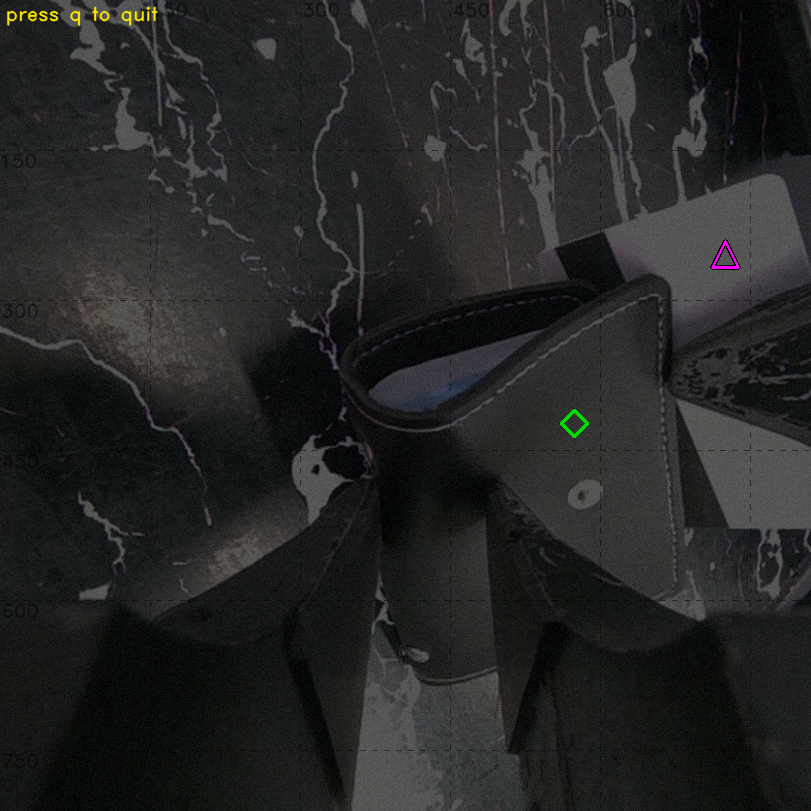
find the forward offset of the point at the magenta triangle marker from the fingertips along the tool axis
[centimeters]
2.6 cm in the pointing direction.
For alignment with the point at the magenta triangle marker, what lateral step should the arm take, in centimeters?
Roughly 5.8 cm right.
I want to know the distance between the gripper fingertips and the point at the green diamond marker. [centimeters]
My estimate: 3.6 cm.
